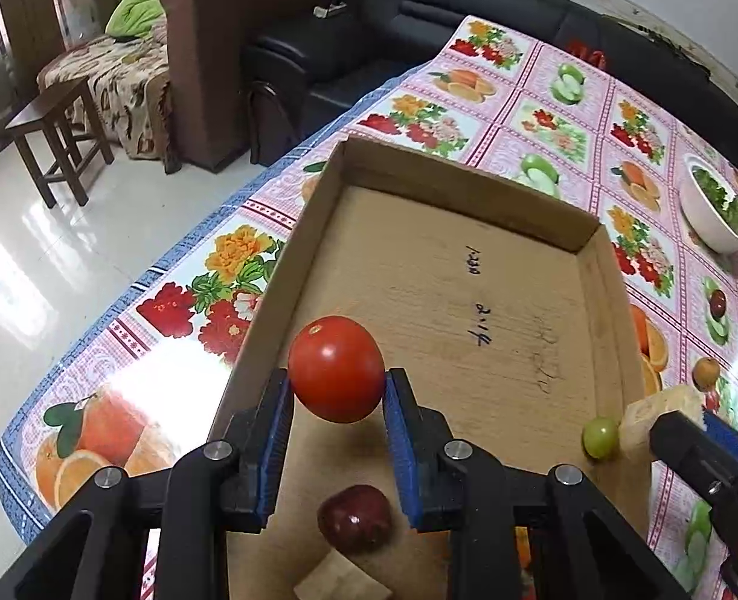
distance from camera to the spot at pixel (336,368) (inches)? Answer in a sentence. From the lens, the spot at pixel (336,368) is about 4 inches away.
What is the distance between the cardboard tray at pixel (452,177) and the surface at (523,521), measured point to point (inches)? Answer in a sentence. Going straight from the cardboard tray at pixel (452,177) to the surface at (523,521) covers 9 inches.
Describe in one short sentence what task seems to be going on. A gripper is picking up or placing a tomato over a cardboard box.
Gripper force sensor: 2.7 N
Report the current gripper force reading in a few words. 2.7 N
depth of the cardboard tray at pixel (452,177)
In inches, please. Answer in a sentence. The distance between the lens and the cardboard tray at pixel (452,177) is 10 inches.
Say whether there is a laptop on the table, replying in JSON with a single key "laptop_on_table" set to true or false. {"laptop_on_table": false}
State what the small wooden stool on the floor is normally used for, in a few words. Sitting on
